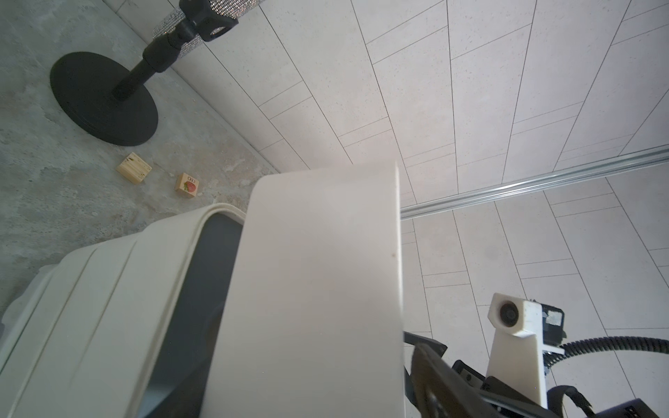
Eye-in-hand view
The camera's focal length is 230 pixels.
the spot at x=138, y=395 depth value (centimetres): 8.4
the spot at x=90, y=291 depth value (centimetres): 14.0
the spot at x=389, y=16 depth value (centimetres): 37.4
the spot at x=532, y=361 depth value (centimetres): 19.9
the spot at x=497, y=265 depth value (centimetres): 67.3
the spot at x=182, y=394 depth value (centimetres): 6.6
